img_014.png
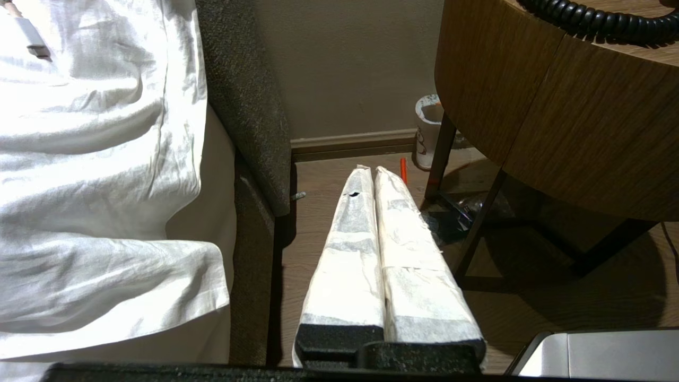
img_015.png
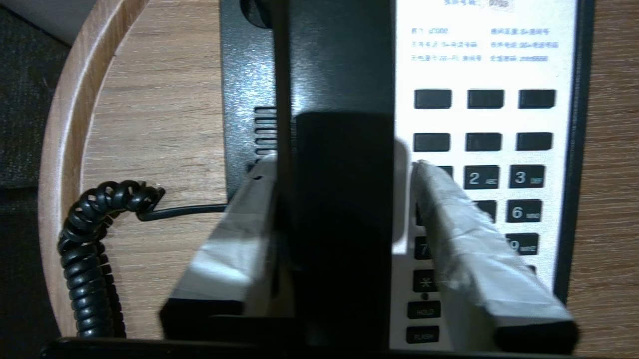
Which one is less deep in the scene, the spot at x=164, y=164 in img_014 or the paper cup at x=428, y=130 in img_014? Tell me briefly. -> The spot at x=164, y=164 in img_014 is closest.
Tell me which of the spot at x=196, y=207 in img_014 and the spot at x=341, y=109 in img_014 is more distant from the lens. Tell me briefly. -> That's the spot at x=341, y=109 in img_014.
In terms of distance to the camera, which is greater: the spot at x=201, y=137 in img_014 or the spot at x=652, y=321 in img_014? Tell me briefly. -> That would be the spot at x=652, y=321 in img_014.
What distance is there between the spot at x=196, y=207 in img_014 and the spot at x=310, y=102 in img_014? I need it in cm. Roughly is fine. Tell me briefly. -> Around 52 centimetres, point to point.
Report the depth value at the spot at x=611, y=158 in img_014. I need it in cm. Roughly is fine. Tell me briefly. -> It's 28 centimetres away.
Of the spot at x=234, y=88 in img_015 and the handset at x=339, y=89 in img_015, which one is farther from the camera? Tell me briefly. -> The spot at x=234, y=88 in img_015 is more distant.
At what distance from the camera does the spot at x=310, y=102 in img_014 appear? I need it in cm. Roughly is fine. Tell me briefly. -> Maybe 83 centimetres.
